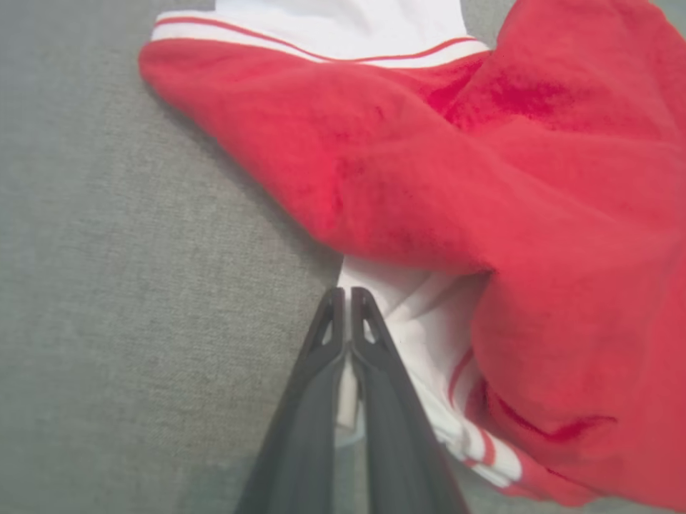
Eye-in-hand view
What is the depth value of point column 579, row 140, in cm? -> approx. 13.4 cm
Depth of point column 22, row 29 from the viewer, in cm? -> approx. 16.8 cm
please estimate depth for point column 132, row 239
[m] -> approx. 0.131 m
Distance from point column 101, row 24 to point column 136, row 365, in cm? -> approx. 17.0 cm
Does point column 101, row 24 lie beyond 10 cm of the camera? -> yes
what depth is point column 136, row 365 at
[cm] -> approx. 11.7 cm
